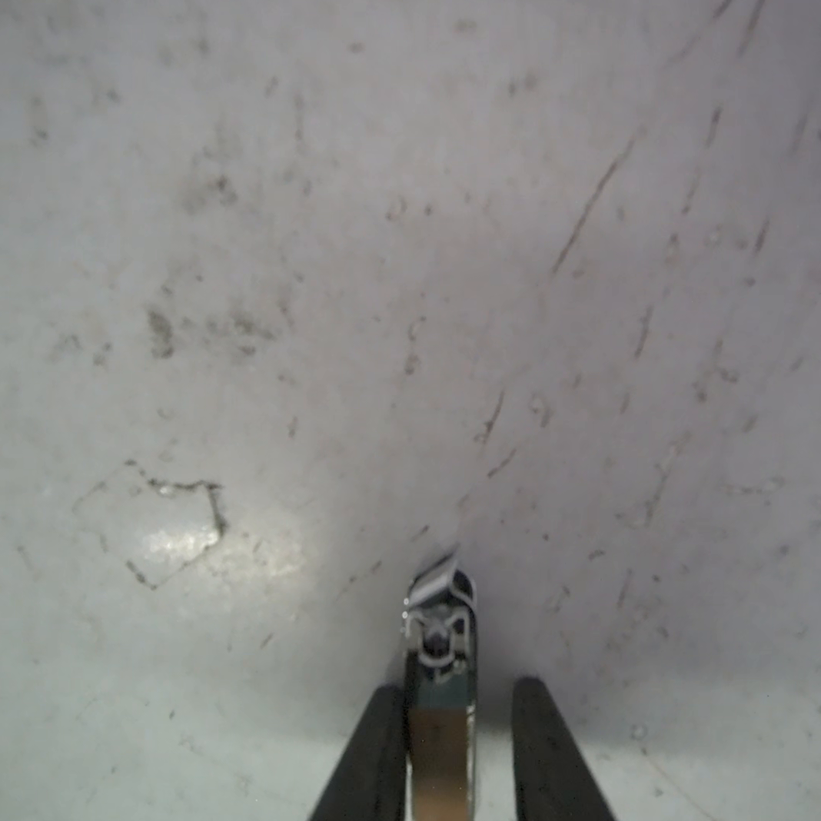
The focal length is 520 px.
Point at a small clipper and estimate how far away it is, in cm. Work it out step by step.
Pixel: (439, 734)
Edges: (407, 701), (476, 699)
Size in the image = sqrt((476 - 407)^2 + (701 - 699)^2) = 69 px
True size ≈ 1.2 cm
Distance = focal length * true size / size in the image = 520 * 1.2 / 69 = 9.0 cm
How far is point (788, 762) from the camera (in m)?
0.101
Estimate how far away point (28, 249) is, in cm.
7.8
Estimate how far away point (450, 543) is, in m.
0.090
